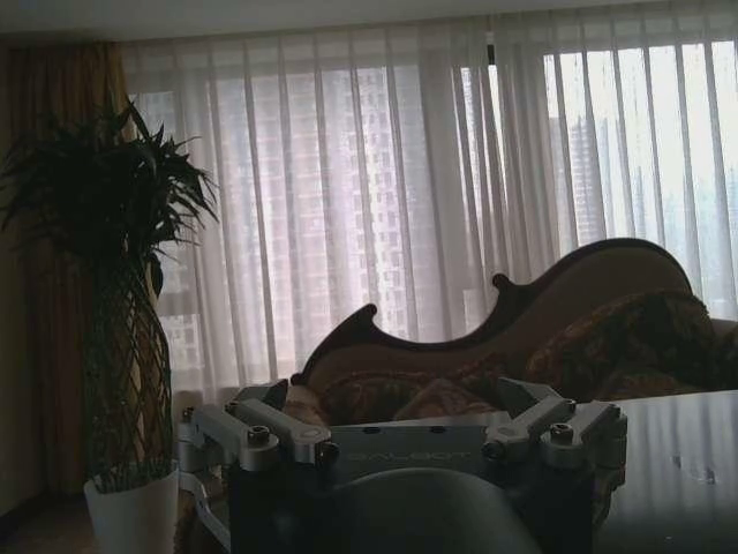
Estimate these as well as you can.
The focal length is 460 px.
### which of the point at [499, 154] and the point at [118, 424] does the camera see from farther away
the point at [499, 154]

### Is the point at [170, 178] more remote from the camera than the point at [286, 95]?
no

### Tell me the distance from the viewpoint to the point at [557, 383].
153 cm

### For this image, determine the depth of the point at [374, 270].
241 cm

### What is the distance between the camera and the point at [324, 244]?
240 cm

